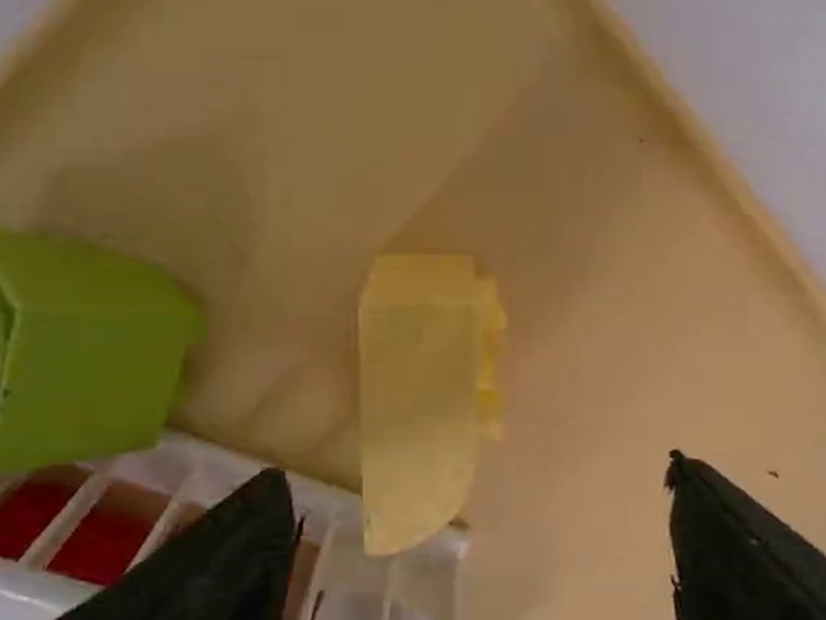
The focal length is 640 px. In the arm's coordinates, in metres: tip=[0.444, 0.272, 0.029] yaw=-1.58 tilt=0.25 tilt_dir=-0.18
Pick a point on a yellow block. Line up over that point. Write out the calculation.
Yellow block: at (417, 409)
Spot straight below the gripper: (479, 440)
Gap right in the image ≈ -0.011 m
Gap up in the image ≈ 0.006 m
Image right, in the arm's axes = (cos(yaw), sin(yaw)) = (cos(-1.58), sin(-1.58)) = (-0.009, -1.000)
Image up, in the arm's axes = (-sin(yaw), cos(yaw)) = (1.000, -0.009)
Move = gap right · image right + gap up · image up = -0.011 · (-0.009, -1.000) + 0.006 · (1.000, -0.009) = (0.006, 0.011) m
Target = tip + move = (0.444, 0.272) + (0.006, 0.011) = (0.450, 0.283) m
Distance to move = √(0.006² + 0.011²) = 0.013 m
Lined up before moving (within 0.02 m)? 0.013 < 0.02, so yes
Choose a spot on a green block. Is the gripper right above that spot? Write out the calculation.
Green block: at (96, 361)
Spot straight below the gripper: (479, 440)
Gap right in the image ≈ -0.067 m
Gap up in the image ≈ 0.015 m
Image right, in the arm's axes = (cos(yaw), sin(yaw)) = (cos(-1.58), sin(-1.58)) = (-0.009, -1.000)
Image up, in the arm's axes = (-sin(yaw), cos(yaw)) = (1.000, -0.009)
Move = gap right · image right + gap up · image up = -0.067 · (-0.009, -1.000) + 0.015 · (1.000, -0.009) = (0.016, 0.067) m
Target = tip + move = (0.444, 0.272) + (0.016, 0.067) = (0.460, 0.339) m
Distance to move = √(0.016² + 0.067²) = 0.069 m
Lined up (within 0.02 m)? 0.069 ≥ 0.02, so no
